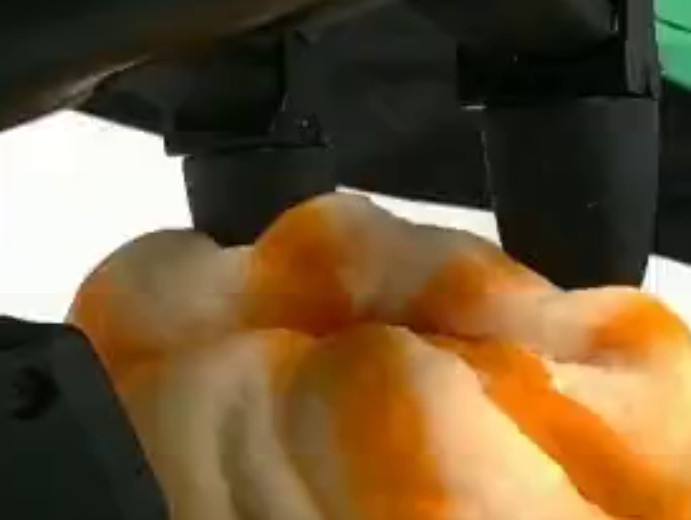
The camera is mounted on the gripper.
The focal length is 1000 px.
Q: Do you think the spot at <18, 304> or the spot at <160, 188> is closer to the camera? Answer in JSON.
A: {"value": "spot at <18, 304>"}
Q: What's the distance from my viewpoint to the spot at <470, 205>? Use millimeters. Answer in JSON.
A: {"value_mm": 717}
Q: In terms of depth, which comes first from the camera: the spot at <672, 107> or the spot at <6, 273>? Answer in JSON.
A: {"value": "spot at <6, 273>"}
